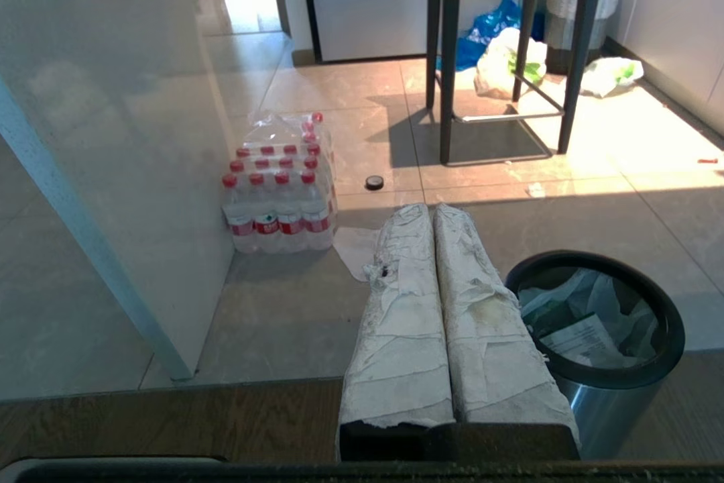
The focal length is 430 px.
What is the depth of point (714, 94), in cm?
148.7
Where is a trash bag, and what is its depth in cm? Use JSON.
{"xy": [586, 318], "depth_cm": 62.5}
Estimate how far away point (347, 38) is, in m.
2.165
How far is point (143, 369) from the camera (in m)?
0.880
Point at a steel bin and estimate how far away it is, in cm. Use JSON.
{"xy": [599, 376], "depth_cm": 46.5}
